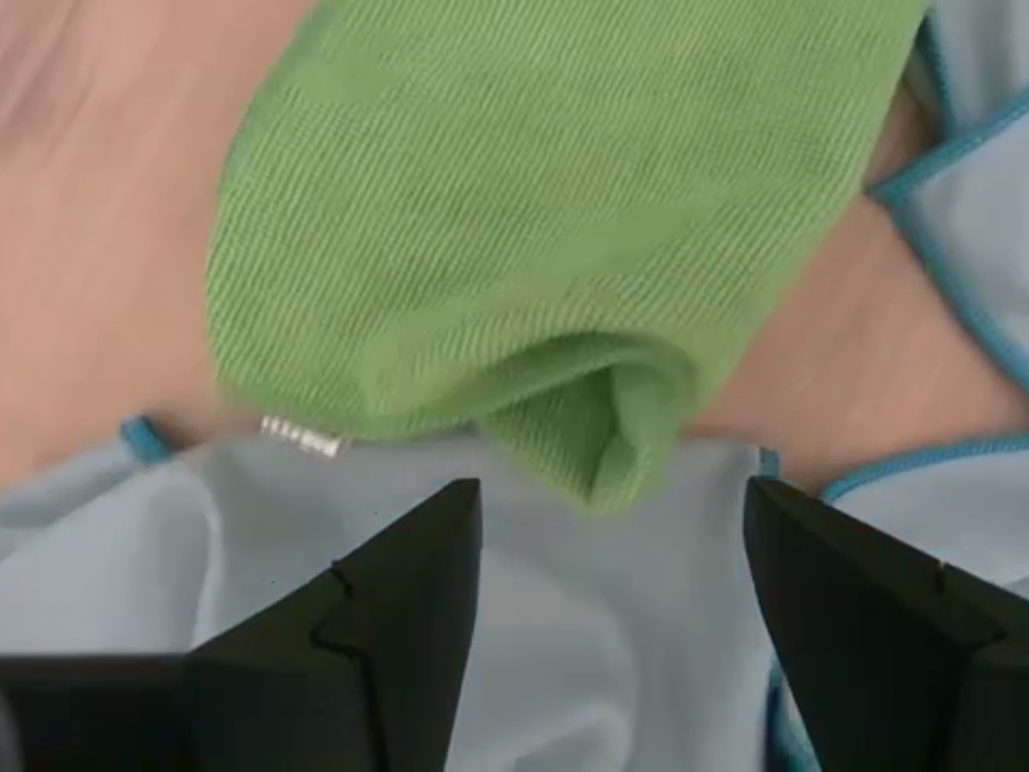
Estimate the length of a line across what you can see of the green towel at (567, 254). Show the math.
Physical size ≈ 14.1 cm
Endpoints: (213, 254), (809, 254)
Size in the image = 809 − 213 = 596 px
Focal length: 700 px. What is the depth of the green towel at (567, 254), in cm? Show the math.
Depth = focal length × physical size ÷ size in the image = 700 × 14.1 ÷ 596 = 16.6 cm
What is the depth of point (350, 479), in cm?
17.4
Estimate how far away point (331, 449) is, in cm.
17.3
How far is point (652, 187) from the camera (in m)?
0.171
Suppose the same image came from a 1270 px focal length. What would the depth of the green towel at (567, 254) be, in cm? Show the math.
Depth = focal length × physical size ÷ size in the image = 1270 × 14.1 ÷ 596 = 30.0 cm
